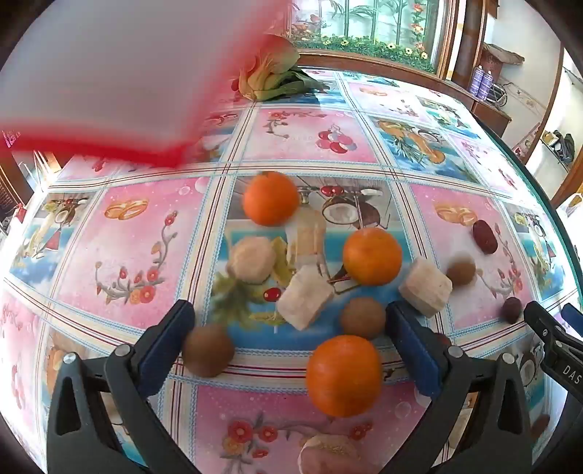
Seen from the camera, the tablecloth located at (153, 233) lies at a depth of 5.5 inches.
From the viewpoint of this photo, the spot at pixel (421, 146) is 8.6 inches away.
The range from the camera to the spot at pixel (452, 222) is 5.8 inches.
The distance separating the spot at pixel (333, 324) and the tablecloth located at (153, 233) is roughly 5.2 inches.
